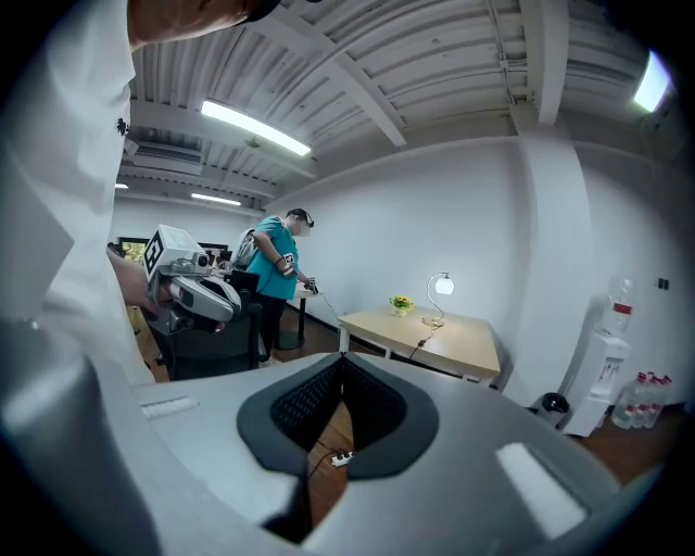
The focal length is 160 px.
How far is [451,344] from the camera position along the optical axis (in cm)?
78.5

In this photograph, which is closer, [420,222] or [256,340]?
[256,340]

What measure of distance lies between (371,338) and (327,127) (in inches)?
97.62

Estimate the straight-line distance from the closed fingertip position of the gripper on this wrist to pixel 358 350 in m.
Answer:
2.180

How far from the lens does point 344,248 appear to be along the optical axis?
2.409 metres

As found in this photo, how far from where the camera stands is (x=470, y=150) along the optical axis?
4.077ft

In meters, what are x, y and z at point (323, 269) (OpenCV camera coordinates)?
(-0.416, -0.038, 2.723)

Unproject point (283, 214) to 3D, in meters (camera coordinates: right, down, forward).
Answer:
(-1.539, -1.393, 3.679)

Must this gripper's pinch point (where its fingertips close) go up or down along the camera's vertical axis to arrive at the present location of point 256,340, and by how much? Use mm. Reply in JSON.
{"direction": "down", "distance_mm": 260}

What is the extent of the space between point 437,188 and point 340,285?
5.929ft

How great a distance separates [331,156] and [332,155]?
3.0 centimetres

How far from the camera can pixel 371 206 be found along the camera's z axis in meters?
2.086

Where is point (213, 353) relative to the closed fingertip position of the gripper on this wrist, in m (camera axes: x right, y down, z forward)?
(-0.574, 0.300, 0.438)

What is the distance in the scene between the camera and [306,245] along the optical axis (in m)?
3.037

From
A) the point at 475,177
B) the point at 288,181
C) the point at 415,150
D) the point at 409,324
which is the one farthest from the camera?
the point at 288,181

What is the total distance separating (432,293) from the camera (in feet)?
5.240

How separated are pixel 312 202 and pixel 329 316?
2119 millimetres

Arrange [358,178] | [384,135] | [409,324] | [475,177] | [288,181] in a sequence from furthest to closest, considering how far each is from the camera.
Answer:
[288,181]
[358,178]
[384,135]
[475,177]
[409,324]

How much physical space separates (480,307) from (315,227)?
2.679 metres

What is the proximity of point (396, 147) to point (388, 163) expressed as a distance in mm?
249

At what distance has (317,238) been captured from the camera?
2.822 metres

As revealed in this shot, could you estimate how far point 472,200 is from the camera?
130.3cm

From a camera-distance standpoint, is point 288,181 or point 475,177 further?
point 288,181

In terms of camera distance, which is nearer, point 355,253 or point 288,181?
point 355,253

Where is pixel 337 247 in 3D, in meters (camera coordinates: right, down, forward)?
(-0.164, -0.390, 2.511)

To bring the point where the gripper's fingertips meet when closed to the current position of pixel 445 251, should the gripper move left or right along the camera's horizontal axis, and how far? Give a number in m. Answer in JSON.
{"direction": "right", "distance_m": 1.003}

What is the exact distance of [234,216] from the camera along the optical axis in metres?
4.390
